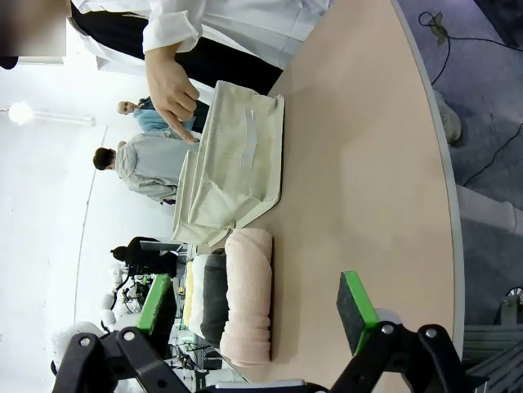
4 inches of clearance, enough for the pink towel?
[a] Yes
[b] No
[a]
